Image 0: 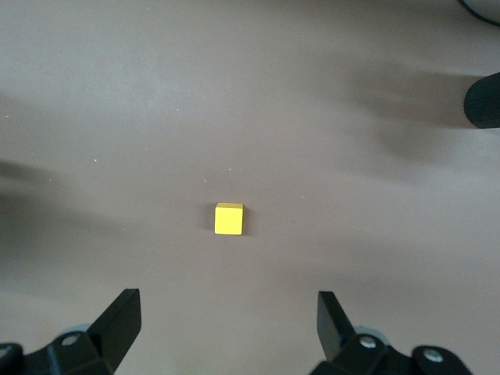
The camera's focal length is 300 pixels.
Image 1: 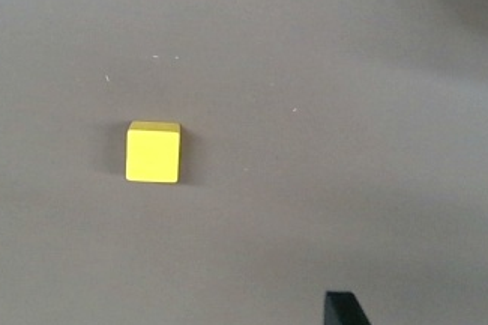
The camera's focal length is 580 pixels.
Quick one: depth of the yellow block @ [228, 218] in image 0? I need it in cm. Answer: 55.6 cm
